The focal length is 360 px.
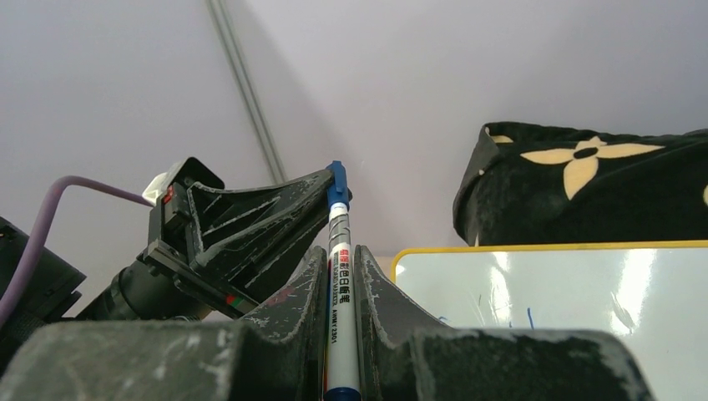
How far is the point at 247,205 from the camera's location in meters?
0.225

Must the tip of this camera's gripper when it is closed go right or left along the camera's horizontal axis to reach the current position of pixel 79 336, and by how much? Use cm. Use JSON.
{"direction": "left", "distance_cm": 2.2}

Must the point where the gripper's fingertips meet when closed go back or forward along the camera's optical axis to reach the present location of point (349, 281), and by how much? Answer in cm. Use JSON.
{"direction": "back", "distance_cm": 3.3}

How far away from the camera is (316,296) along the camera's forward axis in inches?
3.55

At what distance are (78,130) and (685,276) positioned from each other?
844 millimetres

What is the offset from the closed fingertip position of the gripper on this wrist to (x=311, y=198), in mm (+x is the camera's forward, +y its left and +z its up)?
(47, 19, 23)

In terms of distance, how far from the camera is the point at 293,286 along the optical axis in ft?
0.316

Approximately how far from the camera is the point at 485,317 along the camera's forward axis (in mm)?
380

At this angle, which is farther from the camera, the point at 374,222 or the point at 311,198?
the point at 374,222

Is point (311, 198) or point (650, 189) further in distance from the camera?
point (650, 189)

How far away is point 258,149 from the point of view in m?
0.943

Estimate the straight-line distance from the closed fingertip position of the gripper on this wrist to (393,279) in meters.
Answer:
0.302

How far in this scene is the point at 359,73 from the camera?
2.510ft

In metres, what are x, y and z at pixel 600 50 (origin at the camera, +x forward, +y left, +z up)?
(0.566, -0.391, 0.242)

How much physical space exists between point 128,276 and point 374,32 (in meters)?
0.652

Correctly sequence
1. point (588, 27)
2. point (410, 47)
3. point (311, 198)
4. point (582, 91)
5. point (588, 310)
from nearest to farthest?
point (311, 198), point (588, 310), point (588, 27), point (582, 91), point (410, 47)

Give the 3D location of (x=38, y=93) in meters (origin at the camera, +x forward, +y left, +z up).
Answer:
(0.574, 0.508, 0.176)

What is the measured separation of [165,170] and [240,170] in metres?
0.190

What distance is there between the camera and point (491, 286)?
1.256 feet

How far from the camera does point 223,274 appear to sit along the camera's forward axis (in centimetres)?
19.1

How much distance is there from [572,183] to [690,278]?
0.217m

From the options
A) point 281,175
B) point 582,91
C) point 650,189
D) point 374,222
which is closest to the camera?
point 650,189

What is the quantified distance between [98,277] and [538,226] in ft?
2.403

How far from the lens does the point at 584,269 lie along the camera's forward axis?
34.4 centimetres

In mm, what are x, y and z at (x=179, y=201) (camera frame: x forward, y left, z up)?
(229, 112, 1)

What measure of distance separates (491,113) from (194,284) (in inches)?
24.98

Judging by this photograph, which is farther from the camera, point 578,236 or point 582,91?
point 582,91
